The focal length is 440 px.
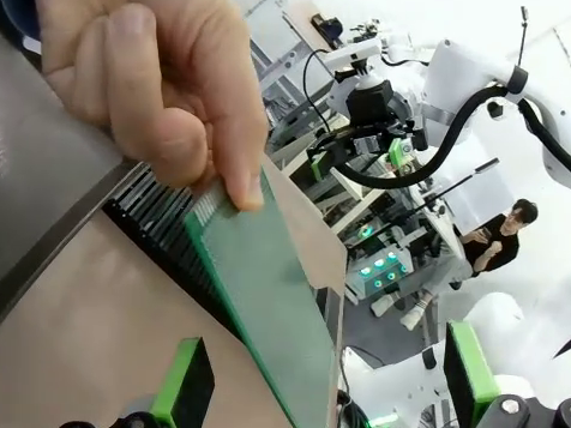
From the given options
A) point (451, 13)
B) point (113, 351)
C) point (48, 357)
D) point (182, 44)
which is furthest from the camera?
point (451, 13)

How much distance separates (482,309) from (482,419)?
80.1 cm

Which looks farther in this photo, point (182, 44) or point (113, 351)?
point (113, 351)

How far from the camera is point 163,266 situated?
1.579 feet

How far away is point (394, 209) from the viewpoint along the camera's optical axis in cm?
242.2

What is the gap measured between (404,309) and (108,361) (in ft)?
10.196

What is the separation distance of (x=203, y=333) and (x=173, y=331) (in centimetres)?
4.2

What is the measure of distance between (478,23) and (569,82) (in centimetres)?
114.0

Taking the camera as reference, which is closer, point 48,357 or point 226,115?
point 226,115

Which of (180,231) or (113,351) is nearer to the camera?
(113,351)

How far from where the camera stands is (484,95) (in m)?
0.578

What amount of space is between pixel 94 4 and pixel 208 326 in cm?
41.1

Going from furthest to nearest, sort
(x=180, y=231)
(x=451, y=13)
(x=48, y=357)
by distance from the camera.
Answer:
1. (x=451, y=13)
2. (x=180, y=231)
3. (x=48, y=357)

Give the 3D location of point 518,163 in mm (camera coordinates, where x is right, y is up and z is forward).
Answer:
(2352, 518, 3945)

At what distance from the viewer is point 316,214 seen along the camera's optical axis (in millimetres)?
920

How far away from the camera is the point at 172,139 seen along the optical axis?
0.482ft

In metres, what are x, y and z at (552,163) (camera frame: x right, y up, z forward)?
(0.413, 0.080, 0.585)

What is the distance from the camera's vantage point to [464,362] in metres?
0.111

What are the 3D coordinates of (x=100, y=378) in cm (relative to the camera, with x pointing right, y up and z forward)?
(-16.6, -14.4, 34.3)

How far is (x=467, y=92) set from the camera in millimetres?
586

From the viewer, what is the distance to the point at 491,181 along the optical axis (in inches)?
85.43

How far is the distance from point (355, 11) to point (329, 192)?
2.100 m

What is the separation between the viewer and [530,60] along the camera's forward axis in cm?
348.9
